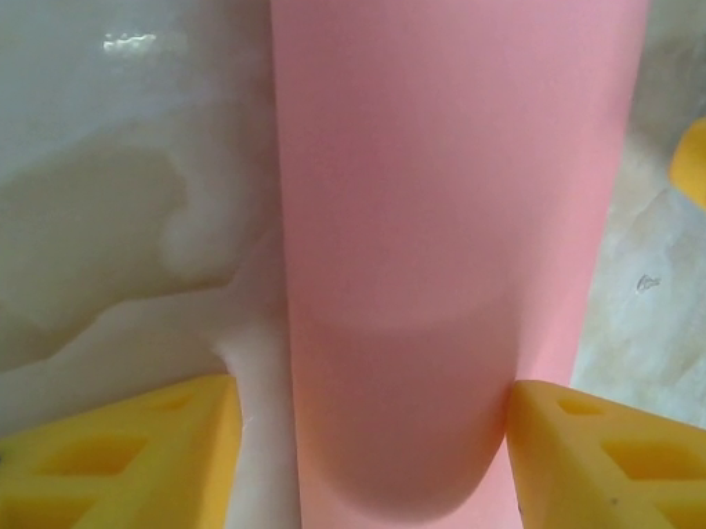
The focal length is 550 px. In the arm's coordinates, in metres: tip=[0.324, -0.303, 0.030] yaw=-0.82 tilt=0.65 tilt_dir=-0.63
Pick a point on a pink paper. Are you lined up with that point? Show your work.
Pink paper: at (460, 7)
Going straight down, the gripper lands at: (375, 403)
Error right in the image ≈ 0.008 m
Error up in the image ≈ 0.064 m
Image right, in the arm's axes = (cos(yaw), sin(yaw)) = (cos(-0.82), sin(-0.82)) = (0.682, -0.731)
Image up, in the arm's axes = (-sin(yaw), cos(yaw)) = (0.731, 0.682)
Move = error right × image right + error up × image up = 0.008 × (0.682, -0.731) + 0.064 × (0.731, 0.682) = (0.052, 0.038) m
Goal = tip + move = (0.324, -0.303) + (0.052, 0.038) = (0.376, -0.265) m
Distance to move = √(0.052² + 0.038²) = 0.064 m
Lined up (within 0.02 m)? 0.064 ≥ 0.02, so no
